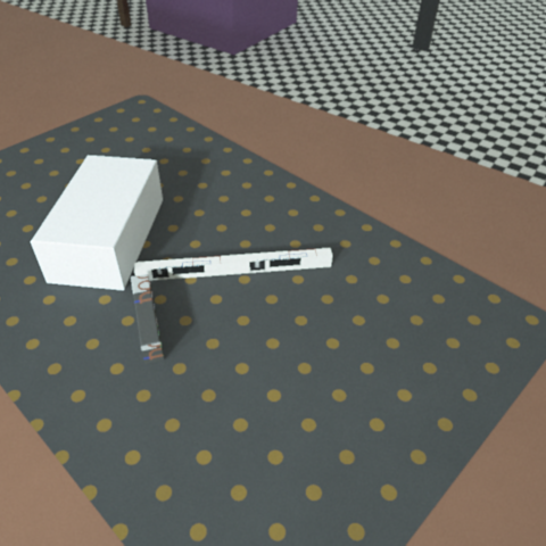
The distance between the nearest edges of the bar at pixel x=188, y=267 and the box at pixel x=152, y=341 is 1.4 centimeters.
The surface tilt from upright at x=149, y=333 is 90°.
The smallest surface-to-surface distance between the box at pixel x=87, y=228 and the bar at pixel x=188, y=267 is 0.5 centimeters.
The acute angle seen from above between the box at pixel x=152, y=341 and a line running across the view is 74°.
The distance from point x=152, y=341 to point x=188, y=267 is 8.5 centimeters.
